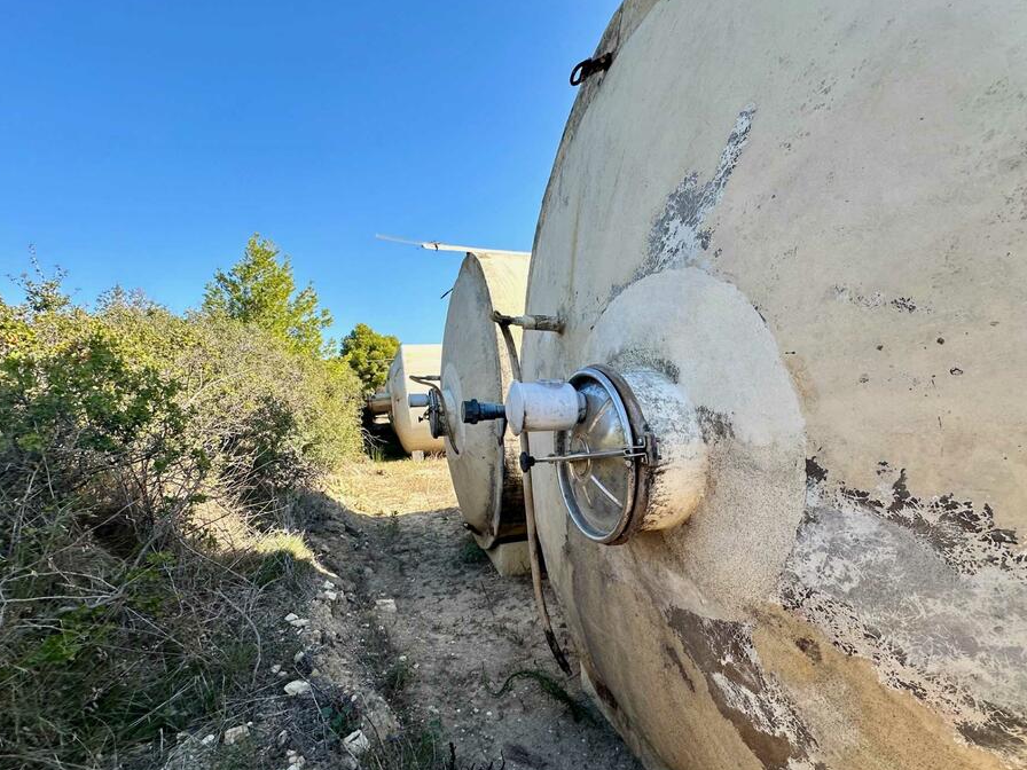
the round metal hatch at (606, 473) ↔ the white pipe fitting at (543, 406) distance: 0.2 metres.
the round metal hatch at (606, 473) longest dimension: 0.4 metres.
